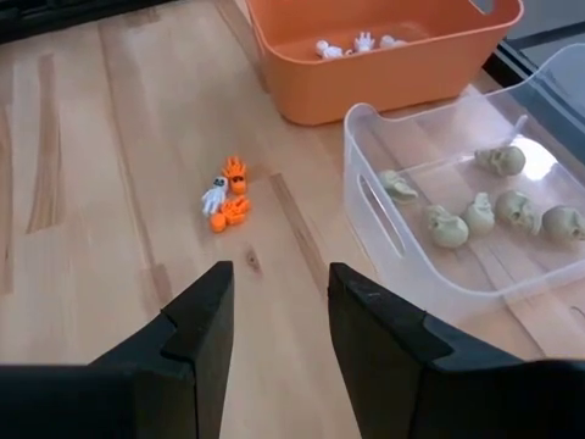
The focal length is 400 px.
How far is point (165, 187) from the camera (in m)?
0.329
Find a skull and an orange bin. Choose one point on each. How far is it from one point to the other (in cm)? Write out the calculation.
Skull: at (514, 209), depth ≈ 27.1 cm
Orange bin: at (419, 72), depth ≈ 31.3 cm
Gap in the image plane ≈ 11.9 cm
Depth gap = 31.3 − 27.1 = 4.2 cm
Straight-line distance = √(gap in the image plane² + depth gap²) = √(11.9² + 4.2²) = 12.6 cm
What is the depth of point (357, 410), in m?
0.086
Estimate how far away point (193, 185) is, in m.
0.327
